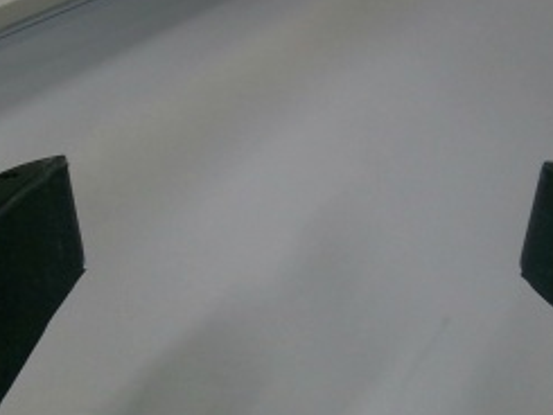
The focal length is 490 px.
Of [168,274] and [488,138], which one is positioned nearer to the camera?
[168,274]

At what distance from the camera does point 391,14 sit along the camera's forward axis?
253 millimetres

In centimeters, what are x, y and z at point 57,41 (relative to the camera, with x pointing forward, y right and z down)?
(20.7, -9.5, -7.2)

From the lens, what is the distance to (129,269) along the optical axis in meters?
0.153

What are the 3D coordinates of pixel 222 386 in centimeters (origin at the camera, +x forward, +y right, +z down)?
(13.7, -1.5, 5.0)

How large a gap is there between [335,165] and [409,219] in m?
0.035

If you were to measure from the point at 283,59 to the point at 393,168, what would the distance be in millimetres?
73

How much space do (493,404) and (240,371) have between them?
0.244 ft

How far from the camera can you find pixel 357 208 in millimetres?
180

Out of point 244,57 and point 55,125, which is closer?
point 55,125

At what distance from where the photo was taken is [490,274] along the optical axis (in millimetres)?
172

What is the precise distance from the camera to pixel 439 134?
208 millimetres

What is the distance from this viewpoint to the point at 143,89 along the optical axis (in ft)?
0.654

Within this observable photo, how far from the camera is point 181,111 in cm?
19.5

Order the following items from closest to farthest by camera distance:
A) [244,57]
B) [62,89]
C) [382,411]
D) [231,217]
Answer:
[382,411] < [231,217] < [62,89] < [244,57]

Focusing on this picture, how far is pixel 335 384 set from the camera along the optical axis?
14.2 centimetres

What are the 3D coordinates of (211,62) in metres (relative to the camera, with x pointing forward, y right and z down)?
(0.214, -0.029, -0.065)

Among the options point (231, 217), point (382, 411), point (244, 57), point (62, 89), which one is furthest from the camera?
point (244, 57)

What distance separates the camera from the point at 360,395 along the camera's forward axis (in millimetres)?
141

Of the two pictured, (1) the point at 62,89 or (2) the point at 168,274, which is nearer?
(2) the point at 168,274

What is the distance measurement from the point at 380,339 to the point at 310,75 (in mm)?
121

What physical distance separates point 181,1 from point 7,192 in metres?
0.188

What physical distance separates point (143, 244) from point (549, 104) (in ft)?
0.640
